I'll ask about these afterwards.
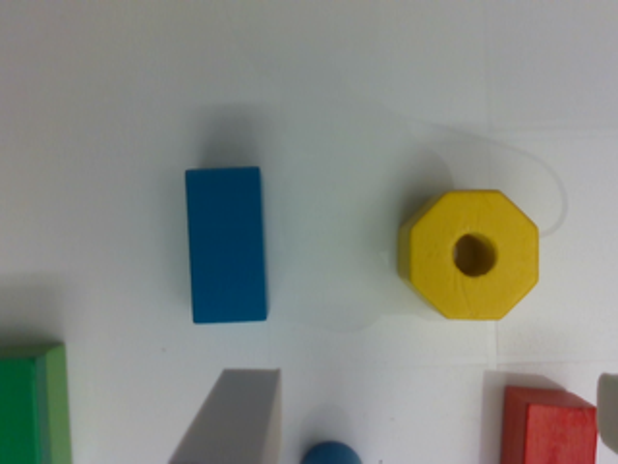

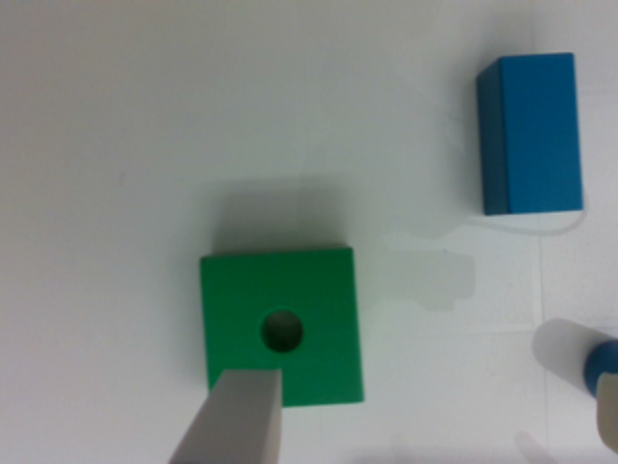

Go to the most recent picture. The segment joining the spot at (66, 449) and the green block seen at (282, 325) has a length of 11 cm.
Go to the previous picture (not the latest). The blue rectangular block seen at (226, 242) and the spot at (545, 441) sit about 14 cm from each other.
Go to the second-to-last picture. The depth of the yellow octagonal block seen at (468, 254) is 25 cm.
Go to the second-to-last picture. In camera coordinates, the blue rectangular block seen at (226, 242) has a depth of 23 cm.
